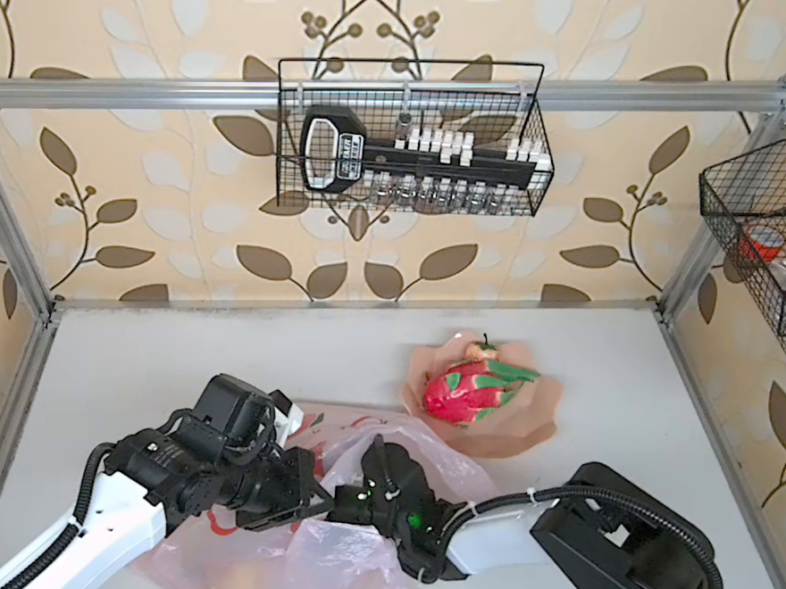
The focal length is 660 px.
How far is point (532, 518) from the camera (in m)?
0.57
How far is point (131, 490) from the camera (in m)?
0.53
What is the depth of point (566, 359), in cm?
113.6
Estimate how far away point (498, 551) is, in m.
0.63
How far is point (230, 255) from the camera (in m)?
1.18
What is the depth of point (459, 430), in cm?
103.8
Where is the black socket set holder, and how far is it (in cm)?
(339, 153), 85.6 cm
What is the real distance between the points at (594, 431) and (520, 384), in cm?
14.7
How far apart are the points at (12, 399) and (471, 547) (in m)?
0.86
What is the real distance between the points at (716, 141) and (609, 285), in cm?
30.3
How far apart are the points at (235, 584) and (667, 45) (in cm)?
91.3
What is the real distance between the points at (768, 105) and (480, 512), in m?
0.76
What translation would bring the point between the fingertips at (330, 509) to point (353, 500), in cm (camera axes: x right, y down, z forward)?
2.9, 0.0, 5.1
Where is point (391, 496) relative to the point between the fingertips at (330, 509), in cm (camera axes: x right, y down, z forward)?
6.6, -2.1, -3.6
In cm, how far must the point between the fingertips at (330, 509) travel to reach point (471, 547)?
16.4
